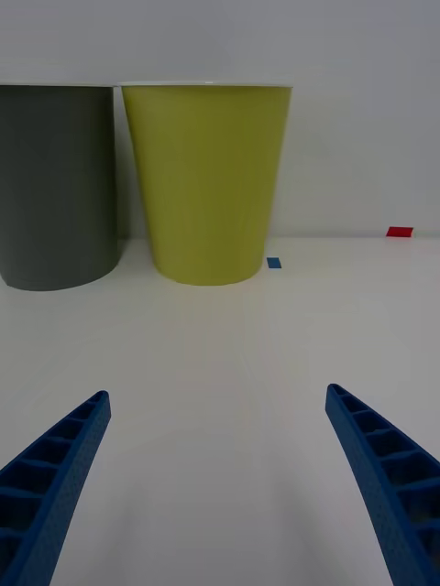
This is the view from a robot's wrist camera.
Query: Looking at this photo, is the point at <383, 22> farther from the camera than the gray bin at <55, 183>? True or false?
Result: true
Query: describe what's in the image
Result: Two blue ribbed gripper fingers are open over a white surface, with a dark gray bin and a yellow-green bin against a white wall and small blue and red patches nearby.
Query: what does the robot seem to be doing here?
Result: The gripper is open and empty facing two bins, but the exact task isn't clear.
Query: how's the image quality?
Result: It's a bit soft and dim, but the main objects are easy to make out.
